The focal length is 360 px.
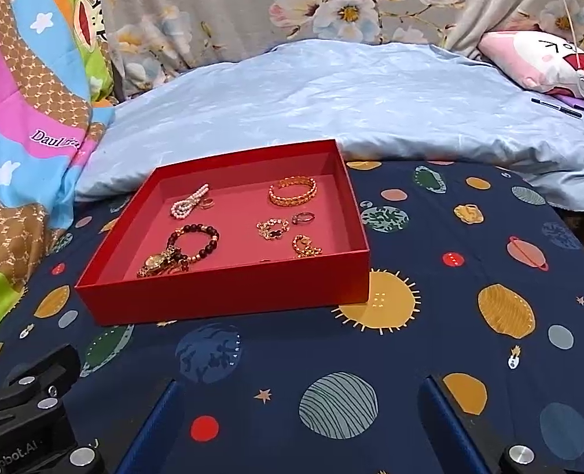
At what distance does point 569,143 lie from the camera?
0.469 metres

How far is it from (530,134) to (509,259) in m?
0.328

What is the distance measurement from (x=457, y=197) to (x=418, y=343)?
227mm

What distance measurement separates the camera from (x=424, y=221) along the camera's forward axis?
35.5cm

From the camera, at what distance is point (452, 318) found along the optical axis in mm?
247

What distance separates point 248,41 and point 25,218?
965mm

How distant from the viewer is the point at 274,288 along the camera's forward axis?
26.1 centimetres

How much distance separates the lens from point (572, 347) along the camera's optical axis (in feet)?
0.669

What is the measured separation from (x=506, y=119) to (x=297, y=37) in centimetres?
81.1

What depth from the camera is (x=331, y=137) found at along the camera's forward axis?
0.484 m

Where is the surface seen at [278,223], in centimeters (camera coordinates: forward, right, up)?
(38.4, -1.5, 1.5)

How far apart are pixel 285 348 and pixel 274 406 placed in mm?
47

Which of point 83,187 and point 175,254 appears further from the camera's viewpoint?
point 83,187

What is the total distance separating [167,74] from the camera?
1.171 metres

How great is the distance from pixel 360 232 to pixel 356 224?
0.056ft

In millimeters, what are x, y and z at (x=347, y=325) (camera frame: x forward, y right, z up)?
(257, 41, -65)

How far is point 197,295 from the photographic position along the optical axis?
10.39 inches

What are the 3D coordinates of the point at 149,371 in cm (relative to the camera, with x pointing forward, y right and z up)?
(24.1, -10.8, -9.8)

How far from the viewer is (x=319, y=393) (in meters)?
0.214

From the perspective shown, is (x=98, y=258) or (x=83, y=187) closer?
(x=98, y=258)

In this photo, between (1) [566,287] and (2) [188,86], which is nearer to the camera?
(1) [566,287]

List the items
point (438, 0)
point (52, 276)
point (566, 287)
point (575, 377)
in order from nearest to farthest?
point (575, 377) < point (566, 287) < point (52, 276) < point (438, 0)

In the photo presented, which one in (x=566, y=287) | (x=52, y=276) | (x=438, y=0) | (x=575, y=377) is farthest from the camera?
(x=438, y=0)
